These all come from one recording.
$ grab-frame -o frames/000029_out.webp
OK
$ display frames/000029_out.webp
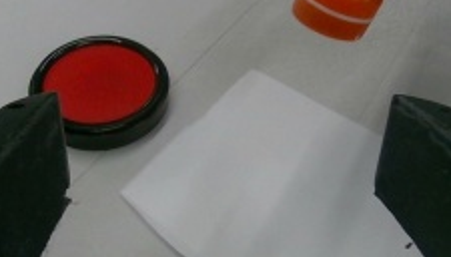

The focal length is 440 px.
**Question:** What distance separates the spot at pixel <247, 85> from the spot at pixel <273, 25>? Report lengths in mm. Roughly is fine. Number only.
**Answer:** 57

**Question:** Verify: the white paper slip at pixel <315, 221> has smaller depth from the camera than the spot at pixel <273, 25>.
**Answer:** Yep.

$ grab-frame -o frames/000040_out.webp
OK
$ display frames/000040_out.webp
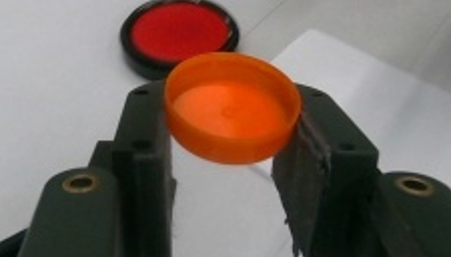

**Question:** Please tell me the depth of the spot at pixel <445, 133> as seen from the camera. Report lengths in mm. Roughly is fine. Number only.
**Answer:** 231

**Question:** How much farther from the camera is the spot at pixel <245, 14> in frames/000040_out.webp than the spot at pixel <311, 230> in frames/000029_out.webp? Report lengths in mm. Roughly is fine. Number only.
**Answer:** 102

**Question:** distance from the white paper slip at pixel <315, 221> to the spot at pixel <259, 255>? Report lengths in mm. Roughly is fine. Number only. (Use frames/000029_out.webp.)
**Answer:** 31

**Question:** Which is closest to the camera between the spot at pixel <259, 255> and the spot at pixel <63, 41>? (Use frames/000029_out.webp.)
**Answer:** spot at pixel <259, 255>

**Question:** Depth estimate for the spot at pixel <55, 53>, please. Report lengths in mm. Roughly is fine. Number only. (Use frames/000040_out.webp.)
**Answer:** 255

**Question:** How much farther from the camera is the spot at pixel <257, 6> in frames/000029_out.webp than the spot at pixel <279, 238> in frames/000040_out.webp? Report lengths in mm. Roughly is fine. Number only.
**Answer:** 102

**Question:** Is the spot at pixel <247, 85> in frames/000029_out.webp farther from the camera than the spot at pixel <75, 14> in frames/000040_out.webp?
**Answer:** Nope.

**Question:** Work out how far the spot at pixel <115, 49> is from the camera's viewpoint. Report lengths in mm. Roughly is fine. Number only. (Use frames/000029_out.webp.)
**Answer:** 232

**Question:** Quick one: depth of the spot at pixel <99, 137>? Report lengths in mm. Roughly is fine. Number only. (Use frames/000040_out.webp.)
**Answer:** 215

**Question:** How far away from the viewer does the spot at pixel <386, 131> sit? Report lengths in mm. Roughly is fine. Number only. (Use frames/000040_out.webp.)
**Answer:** 229

